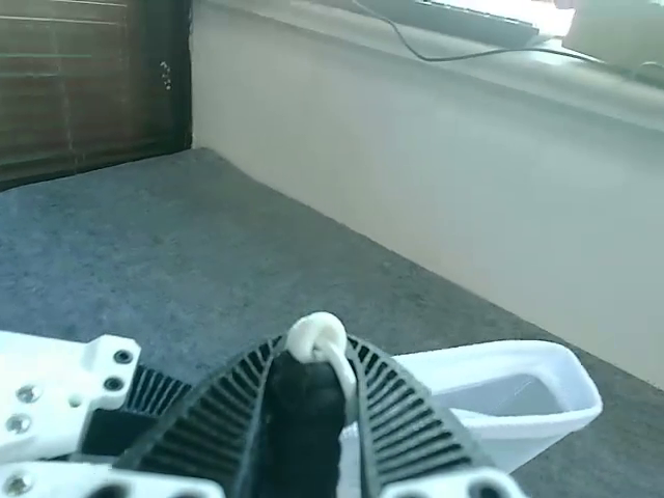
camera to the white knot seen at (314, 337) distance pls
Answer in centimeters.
10.8
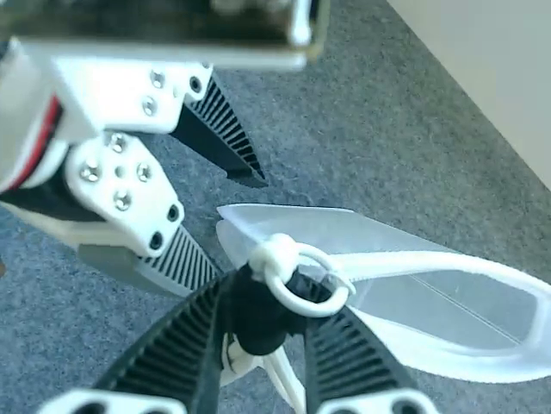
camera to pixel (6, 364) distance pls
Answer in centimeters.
23.3
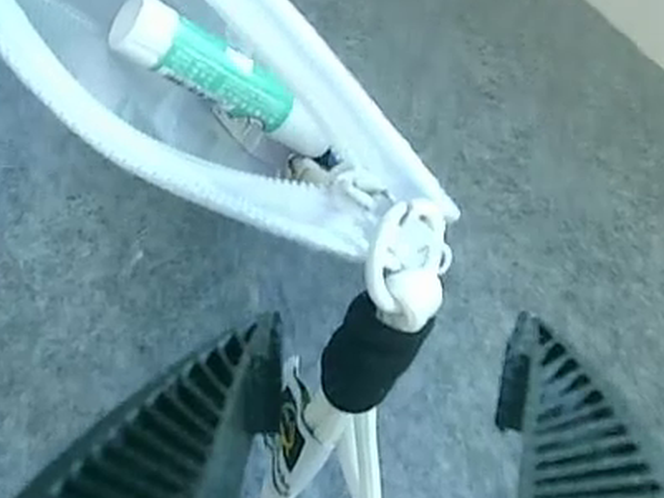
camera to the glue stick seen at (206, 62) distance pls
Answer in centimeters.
20.9
